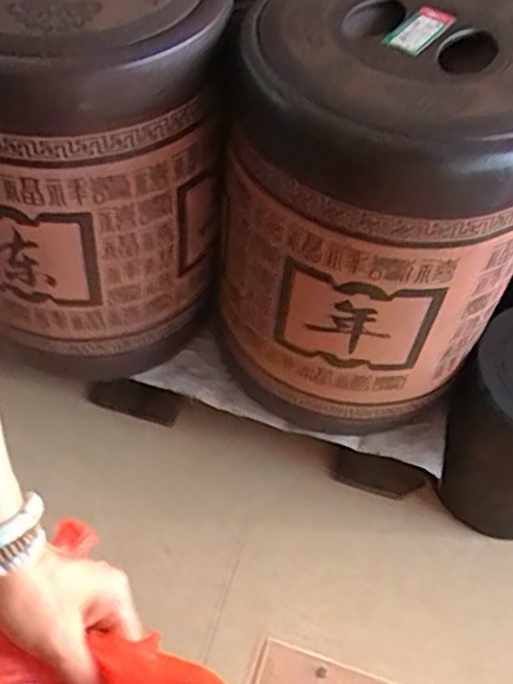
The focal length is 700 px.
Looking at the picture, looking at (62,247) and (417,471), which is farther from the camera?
(417,471)

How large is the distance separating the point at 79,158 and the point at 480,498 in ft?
2.658

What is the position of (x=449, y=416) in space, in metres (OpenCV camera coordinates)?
(0.296, 0.115, 1.077)

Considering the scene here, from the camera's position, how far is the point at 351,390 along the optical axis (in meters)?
0.938

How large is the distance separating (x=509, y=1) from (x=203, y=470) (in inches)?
30.21

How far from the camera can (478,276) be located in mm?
792

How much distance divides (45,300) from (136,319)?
0.127 metres

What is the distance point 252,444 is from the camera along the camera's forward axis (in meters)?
1.158

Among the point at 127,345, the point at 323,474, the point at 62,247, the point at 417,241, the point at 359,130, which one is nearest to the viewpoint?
the point at 359,130

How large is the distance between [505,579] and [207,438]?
52.3 cm

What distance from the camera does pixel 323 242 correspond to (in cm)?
74.6

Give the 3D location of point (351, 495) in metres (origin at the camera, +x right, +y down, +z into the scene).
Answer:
(0.155, 0.252, 1.145)

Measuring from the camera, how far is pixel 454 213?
69.5 centimetres

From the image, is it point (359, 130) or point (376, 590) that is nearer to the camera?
point (359, 130)

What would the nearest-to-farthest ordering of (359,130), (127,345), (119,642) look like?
(119,642)
(359,130)
(127,345)

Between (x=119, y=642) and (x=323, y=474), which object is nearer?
(x=119, y=642)

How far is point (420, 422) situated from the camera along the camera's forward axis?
1073 mm

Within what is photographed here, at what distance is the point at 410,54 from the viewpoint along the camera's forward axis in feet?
2.336

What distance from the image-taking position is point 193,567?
3.381 ft

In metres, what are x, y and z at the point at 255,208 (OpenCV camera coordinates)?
(-0.002, -0.149, 0.795)

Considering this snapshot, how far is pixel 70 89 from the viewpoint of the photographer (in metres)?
0.676

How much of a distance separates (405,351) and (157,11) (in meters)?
0.466

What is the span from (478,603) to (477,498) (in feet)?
0.540
